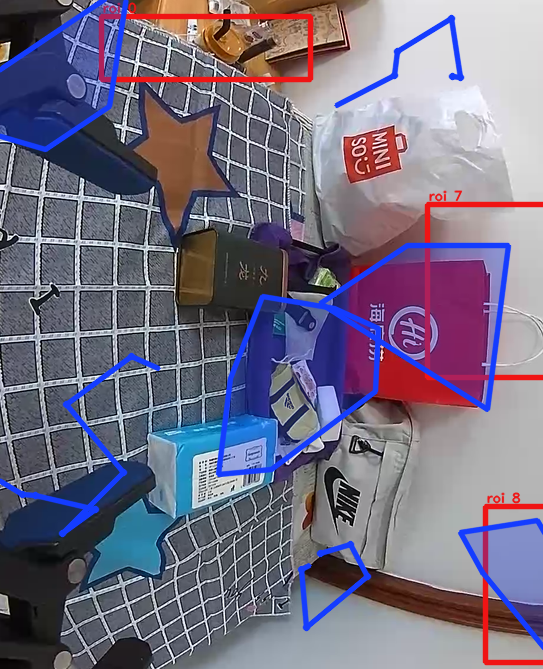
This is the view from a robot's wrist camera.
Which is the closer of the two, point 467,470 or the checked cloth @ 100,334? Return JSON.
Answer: {"estimate": "checked cloth @ 100,334"}
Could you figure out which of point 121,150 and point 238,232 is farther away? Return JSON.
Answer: {"estimate": "point 238,232"}
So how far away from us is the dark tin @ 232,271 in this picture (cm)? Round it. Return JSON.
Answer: {"estimate_cm": 37}
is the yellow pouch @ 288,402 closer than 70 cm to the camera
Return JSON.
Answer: {"estimate": true}
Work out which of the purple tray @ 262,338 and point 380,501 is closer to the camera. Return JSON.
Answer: {"estimate": "purple tray @ 262,338"}
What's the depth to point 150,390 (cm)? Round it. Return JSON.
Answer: {"estimate_cm": 37}
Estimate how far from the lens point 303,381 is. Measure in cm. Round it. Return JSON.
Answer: {"estimate_cm": 53}
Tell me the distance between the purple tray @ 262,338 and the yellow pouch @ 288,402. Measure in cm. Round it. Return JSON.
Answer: {"estimate_cm": 11}
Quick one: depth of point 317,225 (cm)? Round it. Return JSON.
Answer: {"estimate_cm": 60}
